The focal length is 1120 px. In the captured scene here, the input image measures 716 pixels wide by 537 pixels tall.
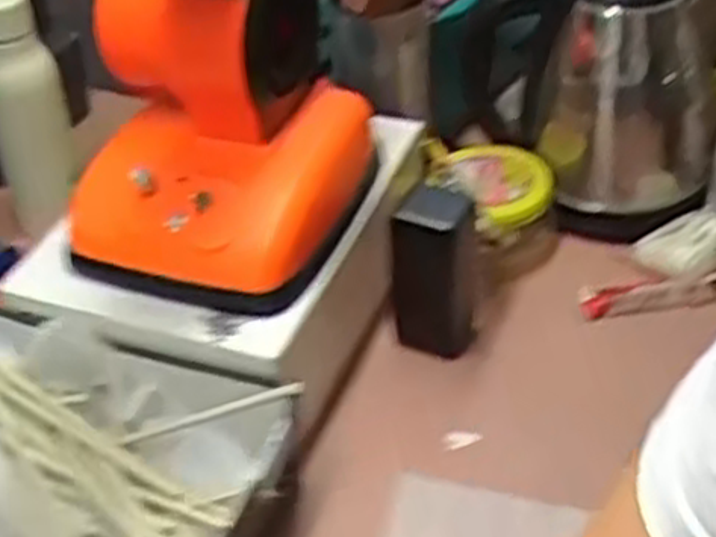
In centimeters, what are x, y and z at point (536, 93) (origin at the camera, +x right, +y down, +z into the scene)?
(15.0, -14.8, 95.7)

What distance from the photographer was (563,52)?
923 mm

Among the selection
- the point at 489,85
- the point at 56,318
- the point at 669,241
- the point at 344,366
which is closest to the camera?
the point at 56,318

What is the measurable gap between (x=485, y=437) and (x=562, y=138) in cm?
29.9

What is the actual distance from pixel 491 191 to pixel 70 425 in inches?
15.49

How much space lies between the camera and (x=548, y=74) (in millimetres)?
940

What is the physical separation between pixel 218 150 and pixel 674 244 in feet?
1.257

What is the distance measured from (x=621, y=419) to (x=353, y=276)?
21.8 cm

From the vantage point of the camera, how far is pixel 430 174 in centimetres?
93.0

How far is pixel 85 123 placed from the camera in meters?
1.155

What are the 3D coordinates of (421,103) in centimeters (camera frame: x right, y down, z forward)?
(5.6, -14.7, 100.1)

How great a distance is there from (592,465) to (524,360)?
0.096 metres

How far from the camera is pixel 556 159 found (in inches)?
39.20

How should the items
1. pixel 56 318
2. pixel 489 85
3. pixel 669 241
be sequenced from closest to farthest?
pixel 56 318 < pixel 669 241 < pixel 489 85

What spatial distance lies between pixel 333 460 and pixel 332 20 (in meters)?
0.395

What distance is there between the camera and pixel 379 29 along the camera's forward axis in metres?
0.944

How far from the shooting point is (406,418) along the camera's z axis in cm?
82.6

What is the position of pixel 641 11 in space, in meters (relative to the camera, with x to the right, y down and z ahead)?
(0.217, -0.198, 0.877)

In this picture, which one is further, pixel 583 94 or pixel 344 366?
pixel 583 94

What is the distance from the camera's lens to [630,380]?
0.853 m

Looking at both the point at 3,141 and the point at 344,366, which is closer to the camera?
the point at 344,366

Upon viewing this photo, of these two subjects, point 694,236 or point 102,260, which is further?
point 694,236

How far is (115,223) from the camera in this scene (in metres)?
0.771
